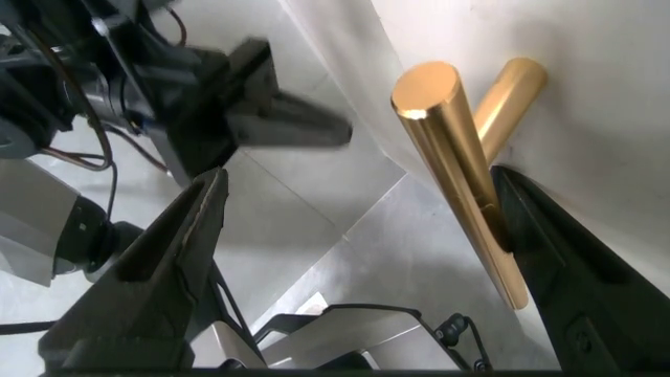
Question: Let me know the depth of the surface at (353, 243). Give it in cm. Roughly is fine. Write numbers in words.
Answer: Eighty-nine centimetres.

Question: Estimate depth: the surface at (298, 265). Give it in cm. Roughly is fine. Write numbers in words.
Answer: Ninety centimetres.

Question: What's the depth of the surface at (438, 236) in this frame? Give it in cm. Roughly is fine. Write numbers in words.
Answer: Seventy-eight centimetres.

Question: How far from the surface at (353, 243) is the surface at (302, 207)? Give it in cm. Roughly is fine. Write numbers in words.
Answer: Nineteen centimetres.

Question: depth of the surface at (294, 272) relative to the surface at (253, 246), how much more
Give it in cm. Roughly is fine. Write numbers in words.
Answer: Twelve centimetres.

